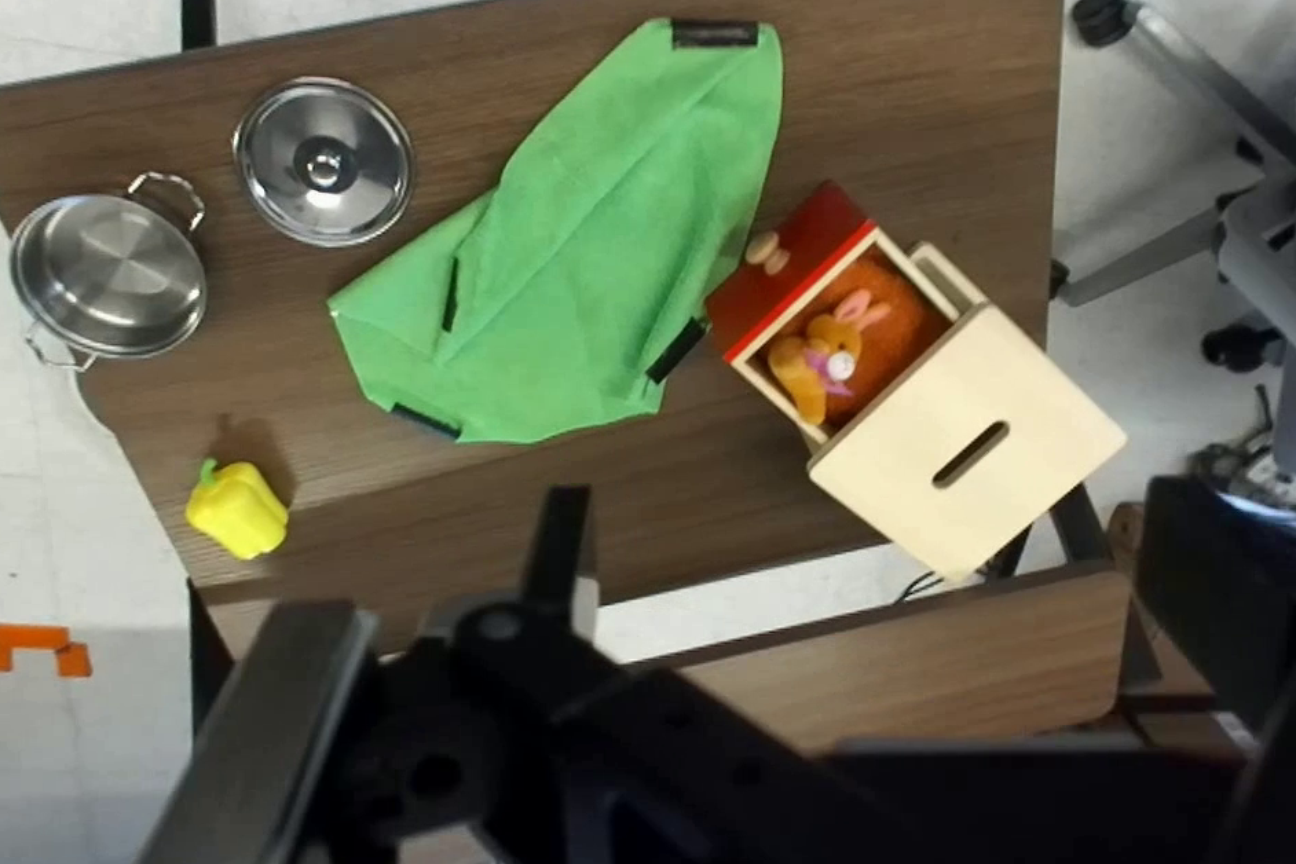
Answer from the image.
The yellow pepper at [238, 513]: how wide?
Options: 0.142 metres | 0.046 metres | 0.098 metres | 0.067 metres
0.067 metres
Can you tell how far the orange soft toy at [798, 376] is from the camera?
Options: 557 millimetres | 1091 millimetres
557 millimetres
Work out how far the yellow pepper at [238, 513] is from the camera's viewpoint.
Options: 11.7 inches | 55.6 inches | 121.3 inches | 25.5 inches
25.5 inches
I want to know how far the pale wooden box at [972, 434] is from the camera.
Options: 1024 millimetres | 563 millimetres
563 millimetres
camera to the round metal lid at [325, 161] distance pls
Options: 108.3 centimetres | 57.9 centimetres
57.9 centimetres
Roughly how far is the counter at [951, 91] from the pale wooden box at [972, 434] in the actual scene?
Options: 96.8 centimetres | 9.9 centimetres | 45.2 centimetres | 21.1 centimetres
21.1 centimetres
